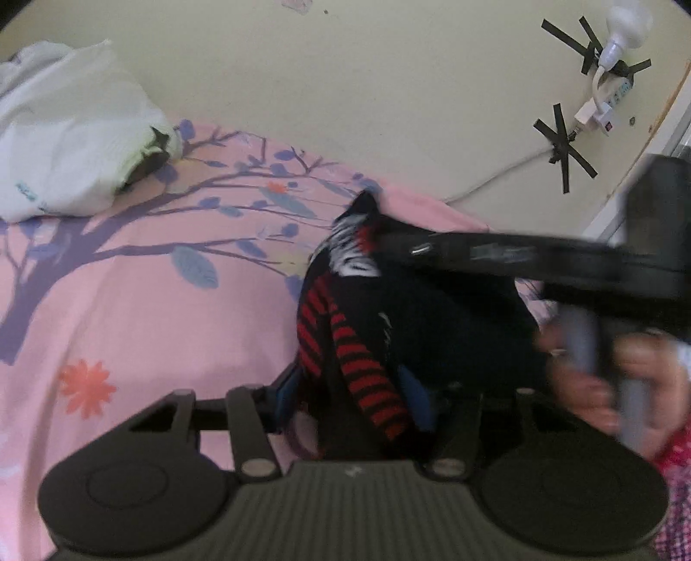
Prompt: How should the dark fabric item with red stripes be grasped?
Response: Gently, by a raised fold.

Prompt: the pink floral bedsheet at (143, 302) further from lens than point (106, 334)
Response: Yep.

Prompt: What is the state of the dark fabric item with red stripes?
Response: It is crumpled and bunched up rather than laid flat.

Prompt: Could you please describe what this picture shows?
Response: A black gripper is positioned at a dark fabric item with red stripes on a pink patterned bedsheet, with a blurred hand holding a dark device on the right, a white cloth item on the left, and a bulb and cord taped to the pale wall behind.

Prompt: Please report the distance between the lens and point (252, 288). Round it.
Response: About 21 cm.

